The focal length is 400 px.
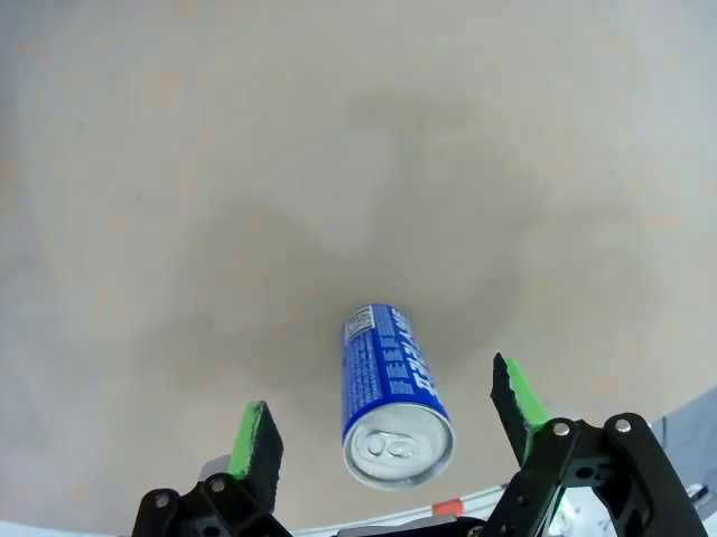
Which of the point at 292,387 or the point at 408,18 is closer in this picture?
the point at 408,18

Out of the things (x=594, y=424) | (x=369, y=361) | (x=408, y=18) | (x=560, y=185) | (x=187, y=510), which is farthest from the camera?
(x=594, y=424)

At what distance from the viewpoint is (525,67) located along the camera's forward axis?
25.1 cm

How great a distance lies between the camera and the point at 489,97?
25.7 centimetres

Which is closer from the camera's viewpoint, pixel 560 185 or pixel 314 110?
pixel 314 110

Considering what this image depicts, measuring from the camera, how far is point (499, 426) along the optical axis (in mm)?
336

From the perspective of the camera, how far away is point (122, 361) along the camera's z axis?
0.295 m

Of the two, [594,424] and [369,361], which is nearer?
[369,361]

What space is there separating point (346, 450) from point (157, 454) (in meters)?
0.255

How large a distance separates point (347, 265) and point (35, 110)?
29.4cm

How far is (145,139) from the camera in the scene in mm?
247

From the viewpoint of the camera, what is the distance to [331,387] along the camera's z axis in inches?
12.31

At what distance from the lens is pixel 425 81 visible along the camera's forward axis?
0.251m

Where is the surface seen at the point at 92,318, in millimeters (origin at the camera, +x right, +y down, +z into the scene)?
(-227, 26, 283)

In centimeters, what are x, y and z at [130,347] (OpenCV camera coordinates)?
(-19.3, 4.9, 29.2)

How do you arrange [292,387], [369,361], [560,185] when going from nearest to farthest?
[369,361]
[560,185]
[292,387]

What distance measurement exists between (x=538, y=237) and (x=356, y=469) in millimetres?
215

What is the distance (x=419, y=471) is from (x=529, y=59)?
0.281 meters

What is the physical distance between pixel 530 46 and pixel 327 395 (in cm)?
31.3

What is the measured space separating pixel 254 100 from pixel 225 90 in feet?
0.074

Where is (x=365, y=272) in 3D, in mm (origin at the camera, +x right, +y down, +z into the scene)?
(0, -11, 288)

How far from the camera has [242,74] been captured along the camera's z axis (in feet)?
0.791

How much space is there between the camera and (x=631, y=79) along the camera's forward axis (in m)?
0.254
